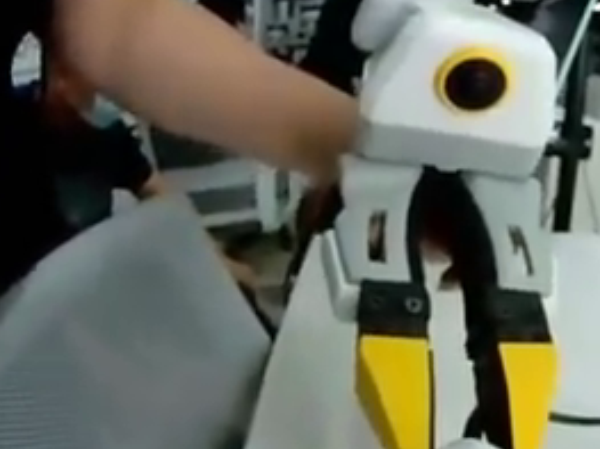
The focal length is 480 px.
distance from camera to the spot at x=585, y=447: 10.2 inches
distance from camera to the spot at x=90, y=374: 10.4 inches
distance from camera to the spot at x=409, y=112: 6.7 inches
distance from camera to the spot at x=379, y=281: 6.5 inches
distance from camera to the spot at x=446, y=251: 8.1 inches
